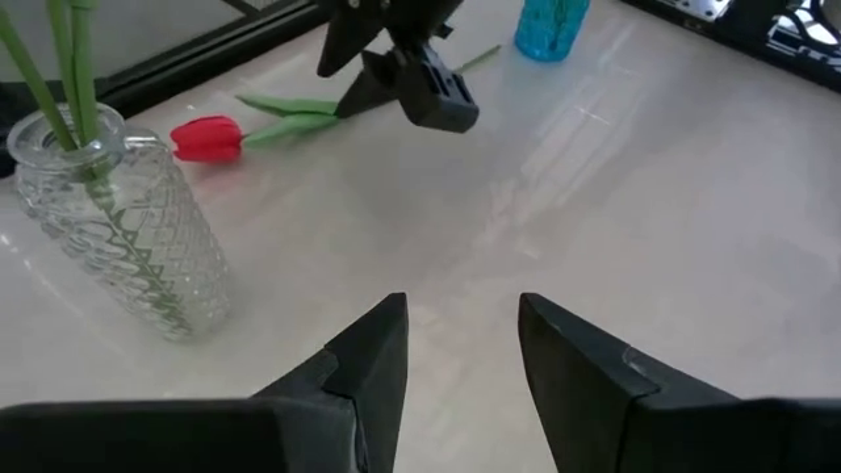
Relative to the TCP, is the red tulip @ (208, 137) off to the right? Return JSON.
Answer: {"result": false}
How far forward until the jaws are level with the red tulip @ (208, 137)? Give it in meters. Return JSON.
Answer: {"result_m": 0.216}
